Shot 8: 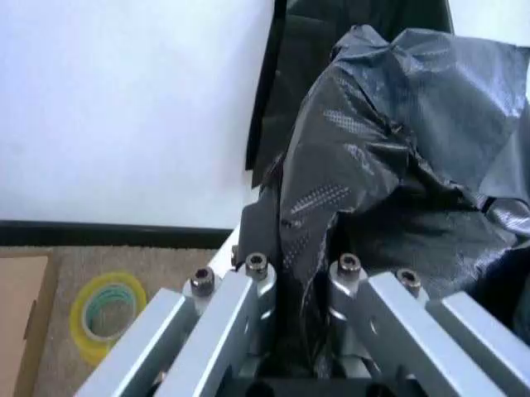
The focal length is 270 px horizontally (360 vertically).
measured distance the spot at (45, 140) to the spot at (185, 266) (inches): 12.4
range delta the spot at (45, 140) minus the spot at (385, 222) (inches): 12.6
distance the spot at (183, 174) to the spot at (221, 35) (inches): 8.4
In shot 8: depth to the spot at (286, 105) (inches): 17.2
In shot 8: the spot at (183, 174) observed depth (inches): 20.7
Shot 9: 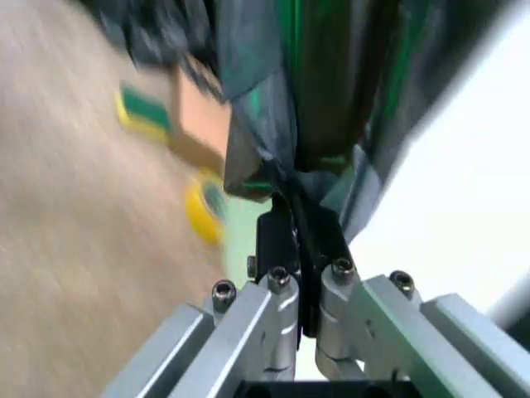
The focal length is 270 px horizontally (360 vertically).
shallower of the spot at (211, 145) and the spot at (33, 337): spot at (33, 337)
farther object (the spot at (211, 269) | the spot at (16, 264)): spot at (211, 269)
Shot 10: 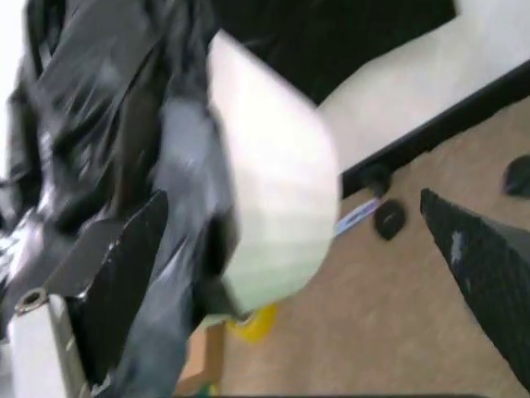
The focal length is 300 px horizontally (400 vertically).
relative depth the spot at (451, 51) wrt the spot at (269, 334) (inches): -7.4
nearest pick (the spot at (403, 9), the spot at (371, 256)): spot at (403, 9)
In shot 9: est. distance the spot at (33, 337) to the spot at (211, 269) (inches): 11.5
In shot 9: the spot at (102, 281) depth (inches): 15.6
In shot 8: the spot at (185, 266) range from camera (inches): 24.1
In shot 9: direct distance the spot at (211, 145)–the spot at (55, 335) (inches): 16.0
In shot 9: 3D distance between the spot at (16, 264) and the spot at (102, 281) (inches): 3.9
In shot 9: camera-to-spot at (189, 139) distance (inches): 24.3
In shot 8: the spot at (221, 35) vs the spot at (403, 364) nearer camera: spot at (403, 364)
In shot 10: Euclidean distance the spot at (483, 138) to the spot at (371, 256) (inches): 9.7
